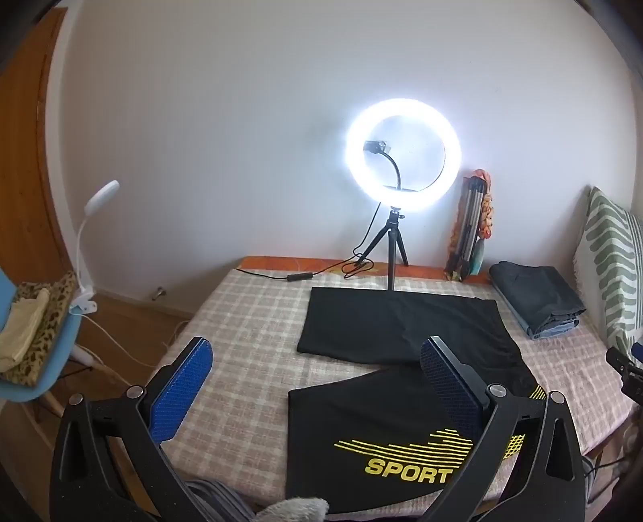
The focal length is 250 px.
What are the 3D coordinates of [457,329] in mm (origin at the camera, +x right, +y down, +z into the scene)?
(292, 130, 449)

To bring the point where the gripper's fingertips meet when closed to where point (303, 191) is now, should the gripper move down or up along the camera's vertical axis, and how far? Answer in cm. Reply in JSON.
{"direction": "up", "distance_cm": 23.9}

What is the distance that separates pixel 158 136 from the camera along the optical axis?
2.005ft

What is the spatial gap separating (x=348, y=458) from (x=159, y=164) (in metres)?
0.920

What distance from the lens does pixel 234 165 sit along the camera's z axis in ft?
2.093

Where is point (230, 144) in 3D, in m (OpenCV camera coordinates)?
(-0.243, -0.344, 0.607)

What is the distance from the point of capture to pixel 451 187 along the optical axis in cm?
56.8

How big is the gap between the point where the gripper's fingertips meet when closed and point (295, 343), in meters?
0.335

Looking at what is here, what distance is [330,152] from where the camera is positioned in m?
0.586

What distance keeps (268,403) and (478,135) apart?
755 mm

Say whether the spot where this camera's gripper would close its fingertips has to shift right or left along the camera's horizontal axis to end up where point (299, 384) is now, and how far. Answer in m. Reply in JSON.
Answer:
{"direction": "left", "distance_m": 0.029}

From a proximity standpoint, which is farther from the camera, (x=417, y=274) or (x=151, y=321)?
(x=151, y=321)

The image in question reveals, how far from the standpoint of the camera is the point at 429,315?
0.494 meters

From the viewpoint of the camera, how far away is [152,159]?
654 mm

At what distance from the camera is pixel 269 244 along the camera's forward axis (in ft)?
2.465

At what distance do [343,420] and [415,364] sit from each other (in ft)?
0.530

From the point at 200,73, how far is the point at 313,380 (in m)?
0.832

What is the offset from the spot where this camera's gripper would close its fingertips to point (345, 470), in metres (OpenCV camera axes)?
(0.035, 0.224, 0.104)

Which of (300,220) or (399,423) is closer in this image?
(399,423)

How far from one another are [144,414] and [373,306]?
0.506 m

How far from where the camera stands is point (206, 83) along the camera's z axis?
0.516 meters

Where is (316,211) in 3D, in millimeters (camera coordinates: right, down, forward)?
(-3, -154, 676)

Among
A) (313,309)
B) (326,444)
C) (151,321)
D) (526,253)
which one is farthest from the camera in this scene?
(151,321)

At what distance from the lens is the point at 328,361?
0.407 meters

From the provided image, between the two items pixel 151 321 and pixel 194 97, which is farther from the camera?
pixel 151 321

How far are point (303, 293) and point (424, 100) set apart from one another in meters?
0.572

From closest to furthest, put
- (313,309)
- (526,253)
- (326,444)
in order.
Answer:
(326,444), (313,309), (526,253)
